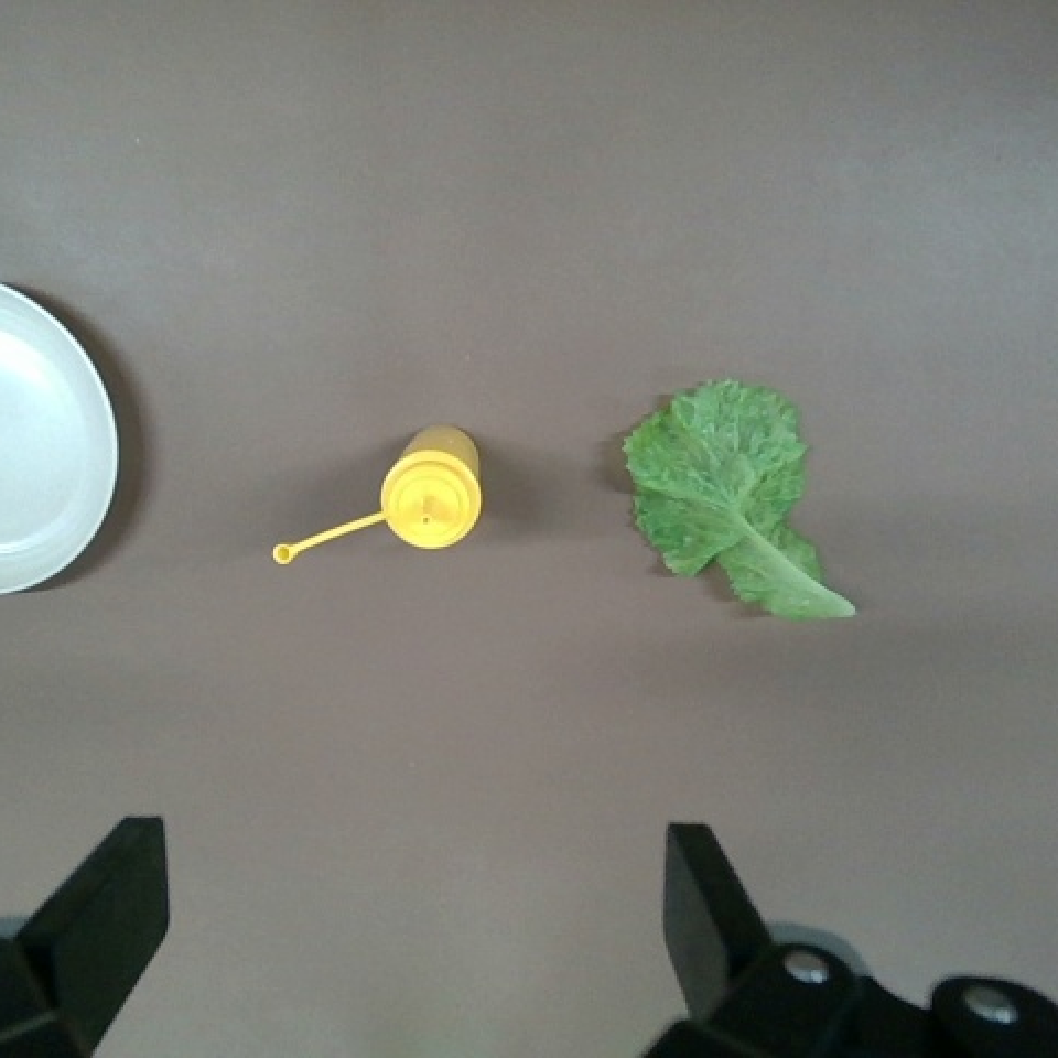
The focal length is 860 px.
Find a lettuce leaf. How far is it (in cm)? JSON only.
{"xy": [717, 457], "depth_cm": 52.5}
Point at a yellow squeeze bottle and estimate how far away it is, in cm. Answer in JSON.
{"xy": [433, 497], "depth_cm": 39.5}
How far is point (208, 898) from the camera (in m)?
0.612
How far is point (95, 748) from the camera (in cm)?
58.8
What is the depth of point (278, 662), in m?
0.574
